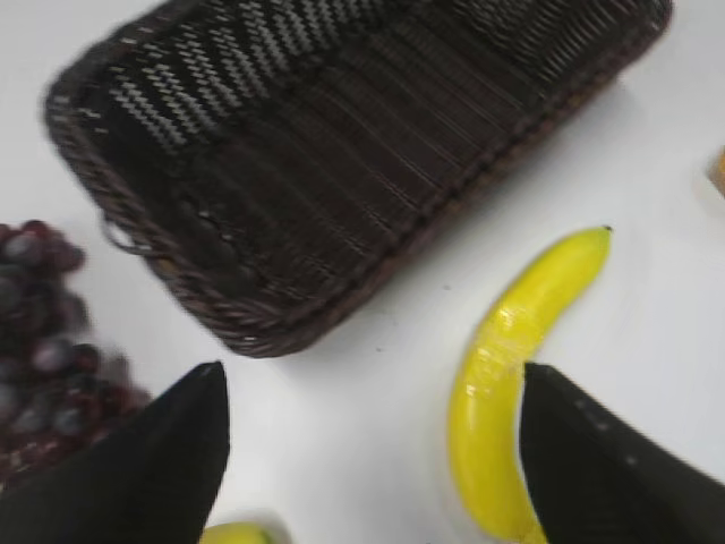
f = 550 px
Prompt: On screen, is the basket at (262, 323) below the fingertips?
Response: No.

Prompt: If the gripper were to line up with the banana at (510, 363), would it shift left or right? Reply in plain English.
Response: Measured against the claw, the banana at (510, 363) lies right.

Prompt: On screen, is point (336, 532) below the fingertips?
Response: Yes.

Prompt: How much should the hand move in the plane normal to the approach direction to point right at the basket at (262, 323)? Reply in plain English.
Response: To center the basket at (262, 323) on the tool axis, the gripper moves 4.8 centimeters left and 4.0 centimeters down.

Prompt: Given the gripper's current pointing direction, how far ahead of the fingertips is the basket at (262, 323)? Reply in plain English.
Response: Only counting the approach direction, the basket at (262, 323) is forward of the fingertip plane by 11.5 centimeters.

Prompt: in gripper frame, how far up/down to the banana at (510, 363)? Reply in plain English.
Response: The TCP, moving up or down in gripper coordinates to center on the banana at (510, 363), needs to go 9.2 centimeters down.

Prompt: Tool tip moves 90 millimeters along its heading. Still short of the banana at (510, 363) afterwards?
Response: yes

